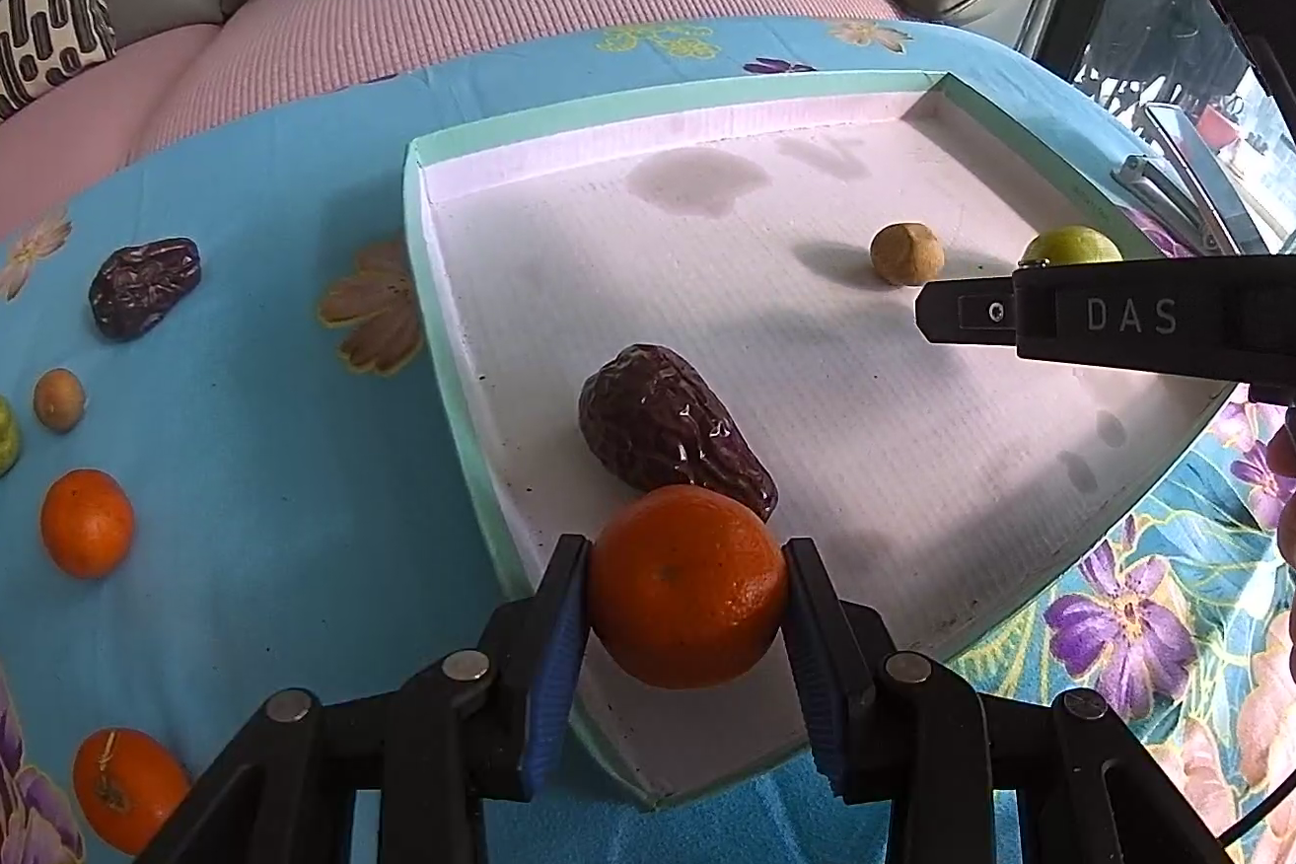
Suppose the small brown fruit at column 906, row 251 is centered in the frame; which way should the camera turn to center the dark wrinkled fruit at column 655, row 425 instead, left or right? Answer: Left.
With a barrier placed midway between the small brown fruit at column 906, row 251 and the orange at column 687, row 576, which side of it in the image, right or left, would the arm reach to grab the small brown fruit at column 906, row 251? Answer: Right.
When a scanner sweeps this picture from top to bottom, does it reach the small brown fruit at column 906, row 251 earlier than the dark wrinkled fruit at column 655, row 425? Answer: Yes.
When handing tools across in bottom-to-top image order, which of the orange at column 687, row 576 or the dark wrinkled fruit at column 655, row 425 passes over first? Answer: The orange.
